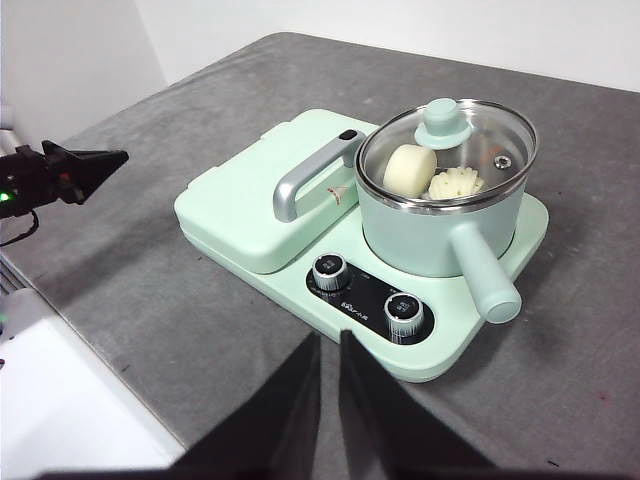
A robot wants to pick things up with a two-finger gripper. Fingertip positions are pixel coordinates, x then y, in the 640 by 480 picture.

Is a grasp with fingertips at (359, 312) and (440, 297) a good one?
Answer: No

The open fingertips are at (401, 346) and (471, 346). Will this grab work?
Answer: No

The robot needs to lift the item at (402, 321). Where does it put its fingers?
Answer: [[372, 317], [437, 317]]

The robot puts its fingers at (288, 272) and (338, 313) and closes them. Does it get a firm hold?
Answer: No

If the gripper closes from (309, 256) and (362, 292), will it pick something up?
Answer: Yes

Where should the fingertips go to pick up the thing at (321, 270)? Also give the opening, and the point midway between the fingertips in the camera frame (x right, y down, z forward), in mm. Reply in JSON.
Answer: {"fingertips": [[309, 265], [354, 288]], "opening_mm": 57, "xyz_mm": [3, 37, 436]}

